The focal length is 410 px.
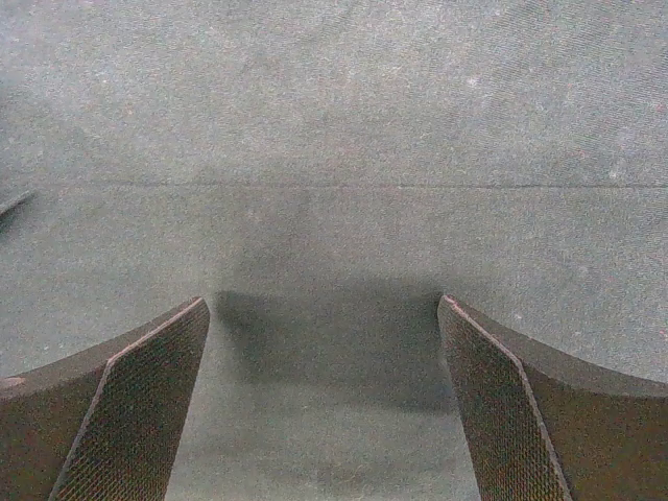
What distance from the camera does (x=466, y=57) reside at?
143 mm

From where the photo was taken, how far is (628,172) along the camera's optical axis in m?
0.14

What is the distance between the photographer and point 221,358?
166 millimetres

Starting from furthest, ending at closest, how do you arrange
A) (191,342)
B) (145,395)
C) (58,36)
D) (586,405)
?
(58,36), (191,342), (145,395), (586,405)

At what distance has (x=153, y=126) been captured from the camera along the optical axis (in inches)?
6.15

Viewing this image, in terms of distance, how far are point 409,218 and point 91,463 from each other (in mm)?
117

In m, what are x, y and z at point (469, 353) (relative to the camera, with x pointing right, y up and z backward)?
(0.037, -0.028, -0.115)

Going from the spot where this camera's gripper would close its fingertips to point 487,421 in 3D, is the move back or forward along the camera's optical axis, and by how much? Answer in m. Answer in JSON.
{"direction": "back", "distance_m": 0.048}

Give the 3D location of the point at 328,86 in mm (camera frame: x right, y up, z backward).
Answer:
(-3, 61, -149)

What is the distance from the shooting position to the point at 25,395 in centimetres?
6.7

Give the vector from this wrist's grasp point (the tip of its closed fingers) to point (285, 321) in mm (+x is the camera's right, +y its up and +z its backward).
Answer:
(-14, -8, -12)

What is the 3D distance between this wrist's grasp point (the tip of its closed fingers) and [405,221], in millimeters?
44

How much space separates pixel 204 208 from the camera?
15.8 cm

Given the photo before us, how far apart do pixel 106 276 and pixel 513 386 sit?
154mm

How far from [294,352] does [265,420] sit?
1.27 inches

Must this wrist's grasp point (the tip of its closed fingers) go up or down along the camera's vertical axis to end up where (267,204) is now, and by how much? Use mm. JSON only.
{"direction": "up", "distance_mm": 38}

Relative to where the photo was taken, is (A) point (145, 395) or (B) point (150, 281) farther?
(B) point (150, 281)

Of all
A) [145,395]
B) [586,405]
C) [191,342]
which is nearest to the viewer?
[586,405]

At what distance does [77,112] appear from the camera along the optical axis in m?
0.16

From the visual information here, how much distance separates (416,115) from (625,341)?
0.372 feet

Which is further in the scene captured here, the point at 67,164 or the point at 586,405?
the point at 67,164

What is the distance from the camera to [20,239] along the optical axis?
0.547ft

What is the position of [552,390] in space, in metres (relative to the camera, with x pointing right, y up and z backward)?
(0.037, -0.024, -0.070)

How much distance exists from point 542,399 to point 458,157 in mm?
96

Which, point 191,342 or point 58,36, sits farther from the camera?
point 58,36

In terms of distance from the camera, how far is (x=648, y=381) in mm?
74
